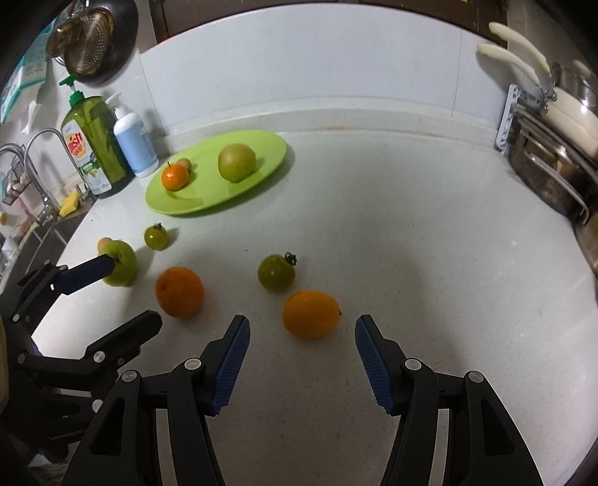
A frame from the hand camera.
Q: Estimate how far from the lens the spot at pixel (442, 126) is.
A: About 33.4 centimetres from the camera.
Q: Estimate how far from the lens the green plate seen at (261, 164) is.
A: About 28.5 centimetres from the camera.
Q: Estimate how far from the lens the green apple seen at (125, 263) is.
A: About 18.4 centimetres from the camera.
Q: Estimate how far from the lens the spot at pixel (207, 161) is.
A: About 33.3 centimetres from the camera.
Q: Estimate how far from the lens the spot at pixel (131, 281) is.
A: About 20.4 centimetres from the camera.
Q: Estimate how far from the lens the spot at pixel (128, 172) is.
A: About 35.2 centimetres from the camera.
